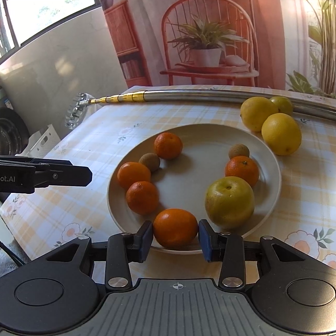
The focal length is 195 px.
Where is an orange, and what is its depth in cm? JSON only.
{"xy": [175, 227], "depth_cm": 13.5}
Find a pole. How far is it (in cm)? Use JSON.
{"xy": [211, 95], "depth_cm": 37.1}
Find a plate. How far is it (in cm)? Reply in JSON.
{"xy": [270, 164], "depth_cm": 20.0}
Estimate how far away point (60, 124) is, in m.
1.21
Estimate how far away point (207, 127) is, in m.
0.27
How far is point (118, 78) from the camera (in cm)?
115.0
